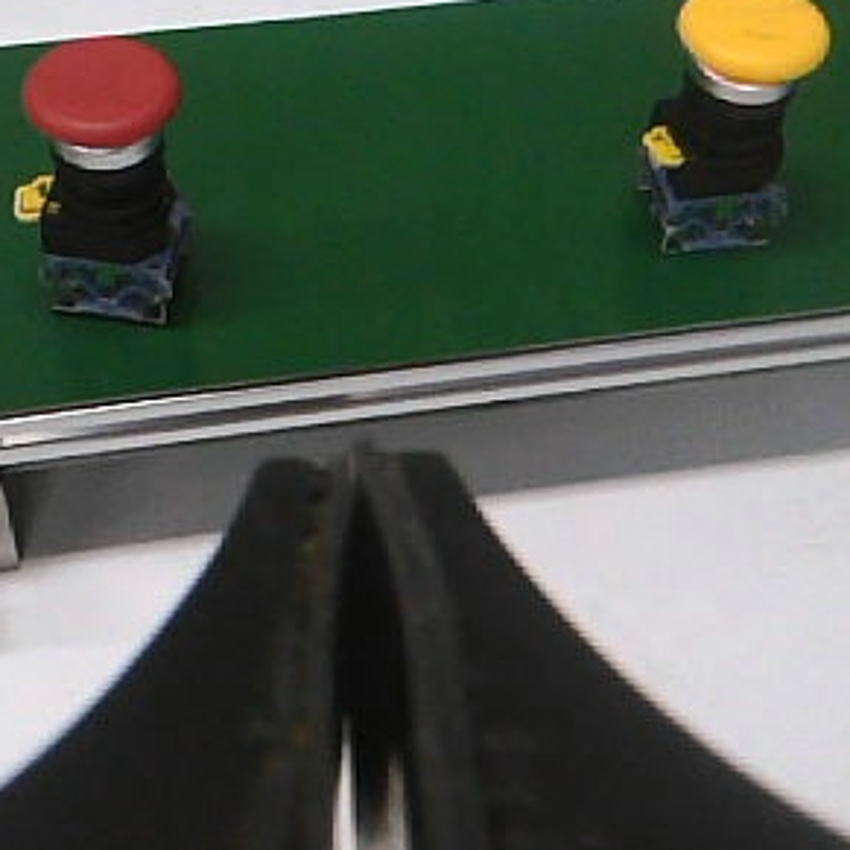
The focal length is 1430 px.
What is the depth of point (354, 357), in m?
0.385
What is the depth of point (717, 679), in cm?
39.7
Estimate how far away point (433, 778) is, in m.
0.074
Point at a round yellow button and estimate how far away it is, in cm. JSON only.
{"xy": [755, 30], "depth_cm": 36.4}
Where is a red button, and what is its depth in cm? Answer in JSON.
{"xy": [103, 94], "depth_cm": 34.7}
